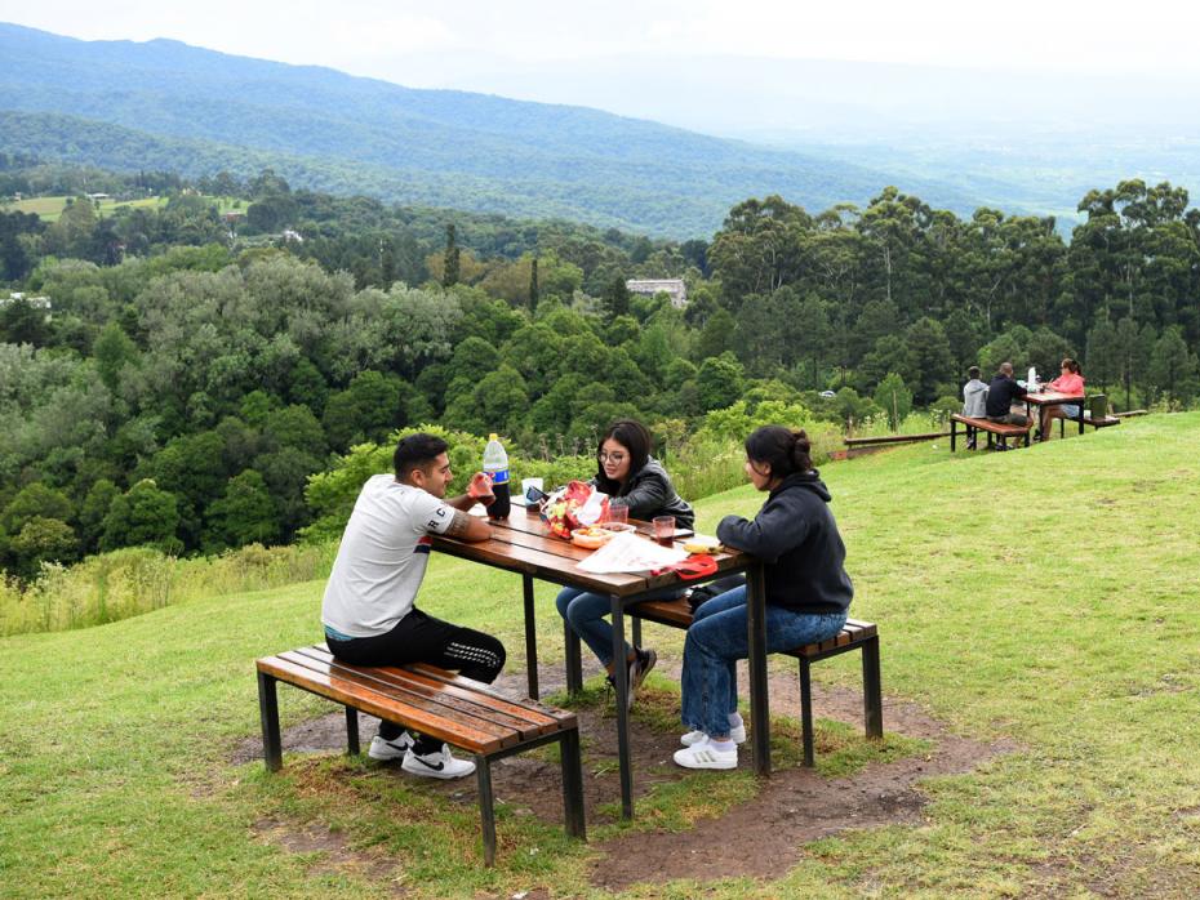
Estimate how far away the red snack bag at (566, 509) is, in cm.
562.5
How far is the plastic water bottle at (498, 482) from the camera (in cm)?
588.7
